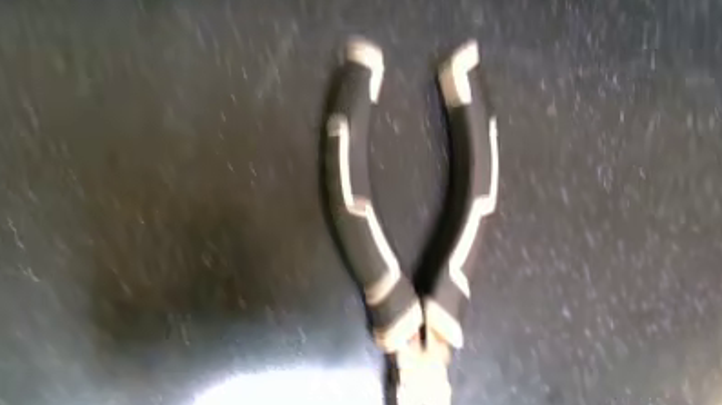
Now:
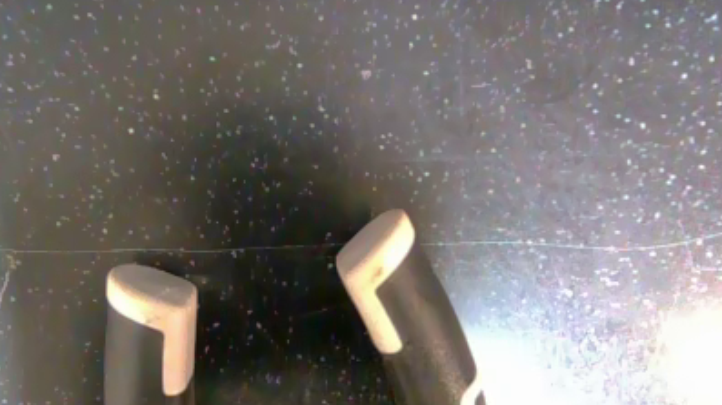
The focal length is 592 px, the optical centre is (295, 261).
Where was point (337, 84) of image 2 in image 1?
out of view
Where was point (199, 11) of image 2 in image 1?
out of view
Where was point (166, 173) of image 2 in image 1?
out of view
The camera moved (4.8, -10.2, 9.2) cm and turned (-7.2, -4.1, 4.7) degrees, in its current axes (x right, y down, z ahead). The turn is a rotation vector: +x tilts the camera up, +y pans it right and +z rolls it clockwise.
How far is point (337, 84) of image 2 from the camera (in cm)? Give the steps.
Same point in image 1: out of view, so can't triangulate
Estimated depth ≈ 9.2 cm
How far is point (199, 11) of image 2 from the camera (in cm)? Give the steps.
Same point in image 1: out of view, so can't triangulate
Estimated depth ≈ 8.8 cm
